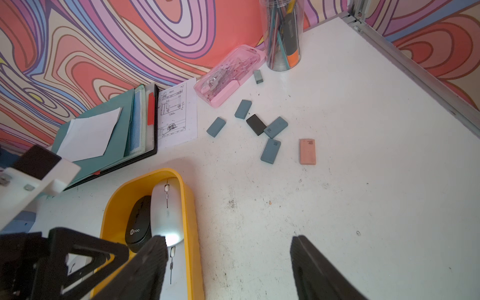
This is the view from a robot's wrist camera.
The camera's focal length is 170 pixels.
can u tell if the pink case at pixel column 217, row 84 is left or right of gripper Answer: Left
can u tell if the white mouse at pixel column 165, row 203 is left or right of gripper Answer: Left
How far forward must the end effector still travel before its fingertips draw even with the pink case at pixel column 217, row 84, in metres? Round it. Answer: About 0.42 metres
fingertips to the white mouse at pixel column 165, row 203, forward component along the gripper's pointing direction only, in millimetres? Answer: About 162 millimetres
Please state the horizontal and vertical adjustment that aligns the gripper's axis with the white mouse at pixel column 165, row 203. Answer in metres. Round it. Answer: Left 0.12 metres; down 0.12 metres
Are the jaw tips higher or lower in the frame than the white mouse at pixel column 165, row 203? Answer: Lower
